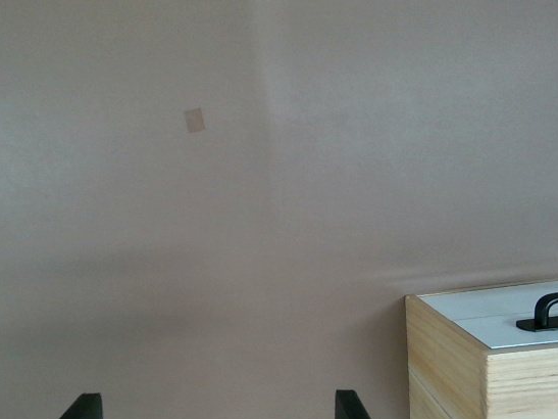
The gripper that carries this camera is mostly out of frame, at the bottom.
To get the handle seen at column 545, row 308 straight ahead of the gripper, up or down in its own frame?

down

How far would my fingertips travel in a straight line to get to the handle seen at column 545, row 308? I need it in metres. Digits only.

0.426

